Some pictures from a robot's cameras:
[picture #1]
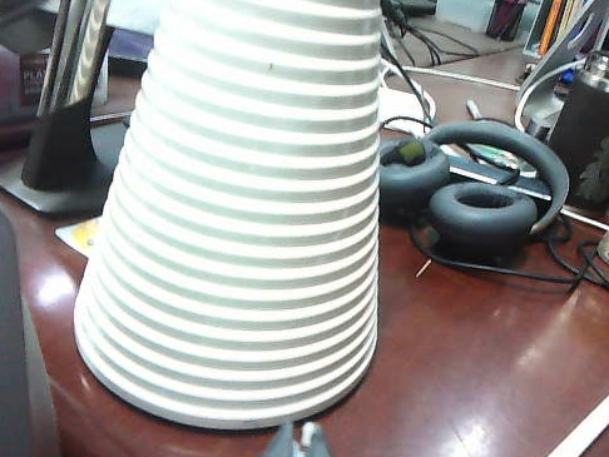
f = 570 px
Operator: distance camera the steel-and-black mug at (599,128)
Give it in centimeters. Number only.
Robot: 53.3
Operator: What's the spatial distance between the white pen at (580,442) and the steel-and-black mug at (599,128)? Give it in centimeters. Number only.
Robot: 34.9
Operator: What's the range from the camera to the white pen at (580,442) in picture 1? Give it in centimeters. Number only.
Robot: 29.4
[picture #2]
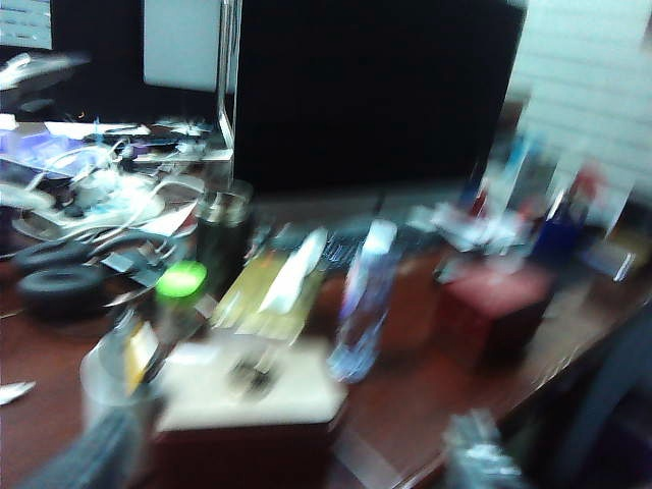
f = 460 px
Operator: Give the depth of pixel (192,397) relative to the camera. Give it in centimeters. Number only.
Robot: 39.9
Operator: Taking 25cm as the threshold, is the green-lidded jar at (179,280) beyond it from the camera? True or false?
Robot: true
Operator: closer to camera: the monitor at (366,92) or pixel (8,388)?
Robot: pixel (8,388)
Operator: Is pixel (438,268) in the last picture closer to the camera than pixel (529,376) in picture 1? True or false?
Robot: false
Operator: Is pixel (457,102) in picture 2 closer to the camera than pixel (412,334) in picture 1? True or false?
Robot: false
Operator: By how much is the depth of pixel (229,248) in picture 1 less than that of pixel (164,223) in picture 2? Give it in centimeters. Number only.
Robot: 64.6
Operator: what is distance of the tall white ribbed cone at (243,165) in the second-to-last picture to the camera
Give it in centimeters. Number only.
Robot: 24.1
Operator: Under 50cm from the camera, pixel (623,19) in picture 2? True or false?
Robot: false
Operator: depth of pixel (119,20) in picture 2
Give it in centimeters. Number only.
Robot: 101.0
